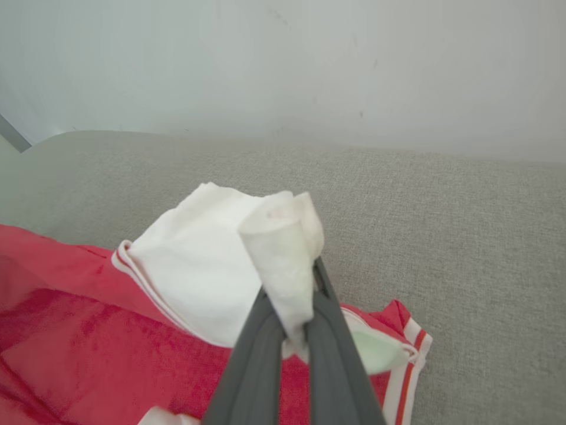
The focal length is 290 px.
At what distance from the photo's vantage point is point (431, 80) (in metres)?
0.451

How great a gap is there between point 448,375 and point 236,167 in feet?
0.892

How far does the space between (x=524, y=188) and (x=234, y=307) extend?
0.263 m

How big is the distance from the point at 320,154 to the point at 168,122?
25.25 inches

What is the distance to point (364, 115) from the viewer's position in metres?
0.553

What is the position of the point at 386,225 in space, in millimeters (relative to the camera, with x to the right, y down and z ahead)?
(84, 10, 231)

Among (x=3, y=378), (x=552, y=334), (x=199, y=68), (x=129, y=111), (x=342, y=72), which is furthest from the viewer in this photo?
(x=129, y=111)

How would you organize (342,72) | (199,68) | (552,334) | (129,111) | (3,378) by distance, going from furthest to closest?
(129,111) > (199,68) > (342,72) > (3,378) > (552,334)

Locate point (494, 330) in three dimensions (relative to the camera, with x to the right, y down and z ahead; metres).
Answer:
(0.128, 0.072, 0.165)

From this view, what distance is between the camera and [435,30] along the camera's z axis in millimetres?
397

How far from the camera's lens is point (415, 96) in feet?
1.584

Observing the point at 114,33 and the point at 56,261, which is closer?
the point at 56,261

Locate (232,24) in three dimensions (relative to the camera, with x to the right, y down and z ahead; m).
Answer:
(-0.090, -0.337, 0.519)

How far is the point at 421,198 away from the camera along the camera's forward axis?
0.804 ft

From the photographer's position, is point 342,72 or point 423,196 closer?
point 423,196

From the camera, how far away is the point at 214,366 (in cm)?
17.9

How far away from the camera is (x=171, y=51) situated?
2.042ft

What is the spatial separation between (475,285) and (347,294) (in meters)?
0.085

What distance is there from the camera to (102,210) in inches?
13.19

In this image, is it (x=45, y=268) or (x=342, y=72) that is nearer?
(x=45, y=268)

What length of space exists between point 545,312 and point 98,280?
0.858 ft

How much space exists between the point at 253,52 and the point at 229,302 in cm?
54.6

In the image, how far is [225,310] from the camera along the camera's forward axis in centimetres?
12.0
